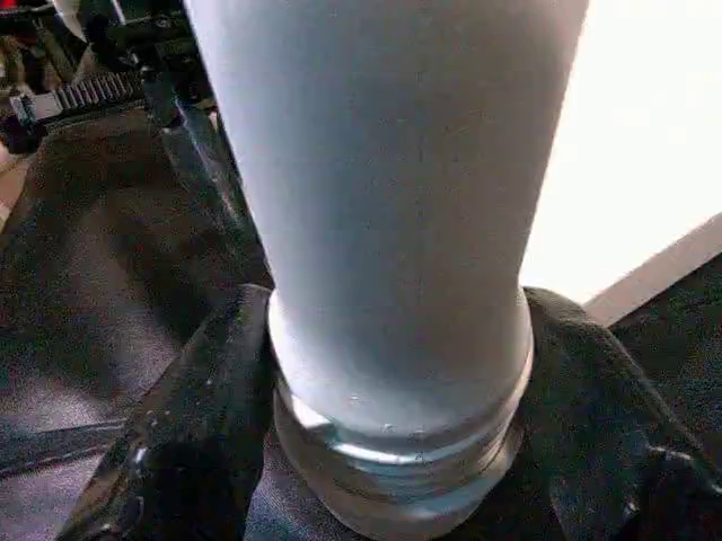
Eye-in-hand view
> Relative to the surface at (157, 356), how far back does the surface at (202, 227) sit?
The depth of the surface at (202, 227) minus the depth of the surface at (157, 356) comes out to 4.3 cm.
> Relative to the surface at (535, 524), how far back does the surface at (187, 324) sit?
The depth of the surface at (187, 324) minus the depth of the surface at (535, 524) comes out to 5.6 cm.
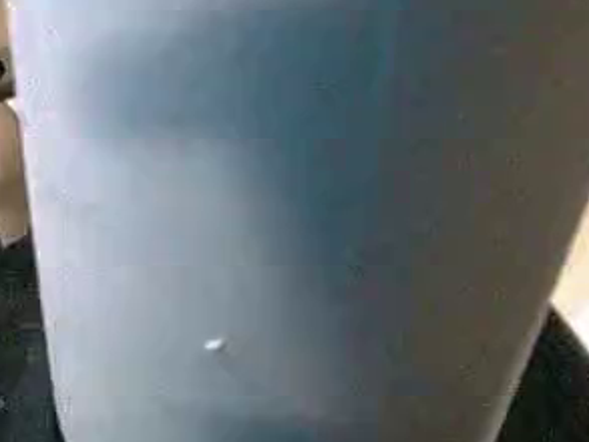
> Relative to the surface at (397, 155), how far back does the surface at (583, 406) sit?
The depth of the surface at (583, 406) minus the depth of the surface at (397, 155) comes out to 2.6 cm.
